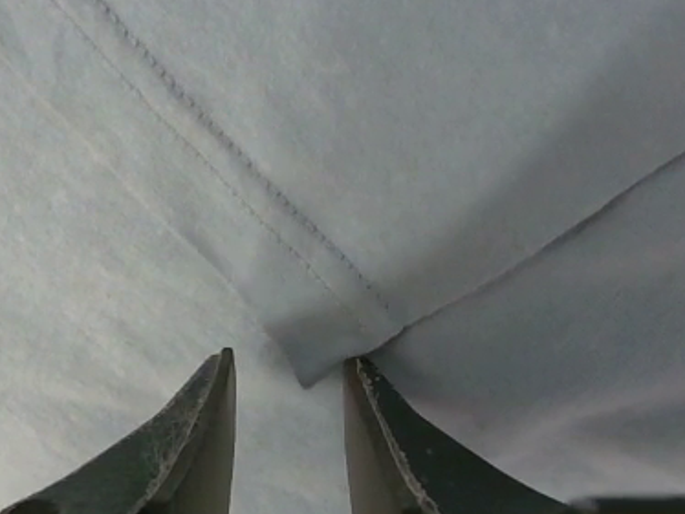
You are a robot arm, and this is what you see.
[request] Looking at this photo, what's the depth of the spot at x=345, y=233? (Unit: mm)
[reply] 139
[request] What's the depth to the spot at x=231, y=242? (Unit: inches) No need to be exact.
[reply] 6
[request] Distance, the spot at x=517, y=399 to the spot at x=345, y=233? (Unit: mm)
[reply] 50
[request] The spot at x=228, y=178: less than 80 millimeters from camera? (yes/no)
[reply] No.
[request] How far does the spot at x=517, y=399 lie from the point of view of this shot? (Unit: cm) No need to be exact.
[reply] 15
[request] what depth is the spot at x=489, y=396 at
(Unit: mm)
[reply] 150
